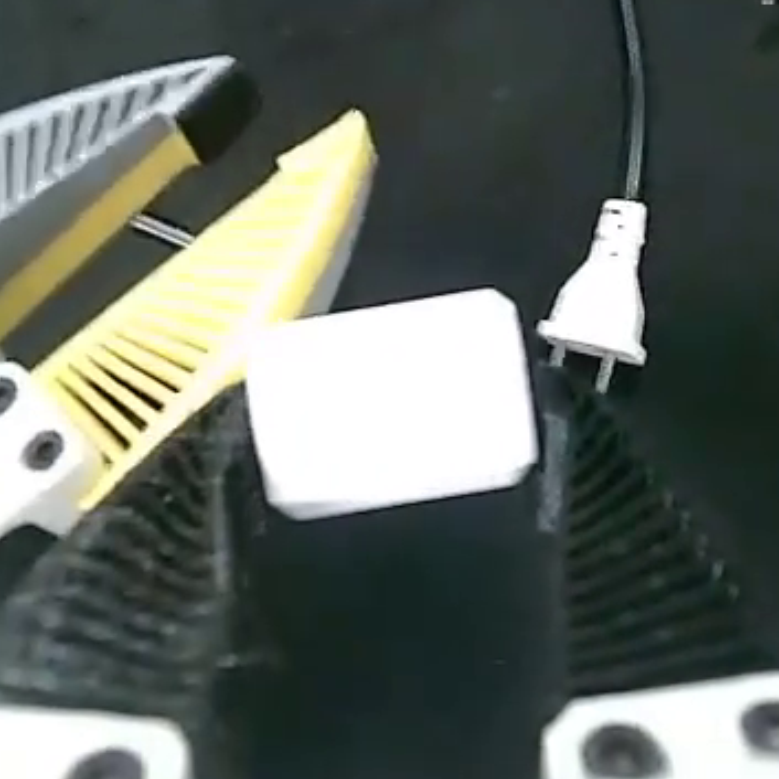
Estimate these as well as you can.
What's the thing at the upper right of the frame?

It's a white two-prong power plug on a dark cord.

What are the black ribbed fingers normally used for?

Gripping and holding objects

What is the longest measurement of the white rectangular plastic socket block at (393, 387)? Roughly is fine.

34 mm

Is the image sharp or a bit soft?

A bit soft and blurry

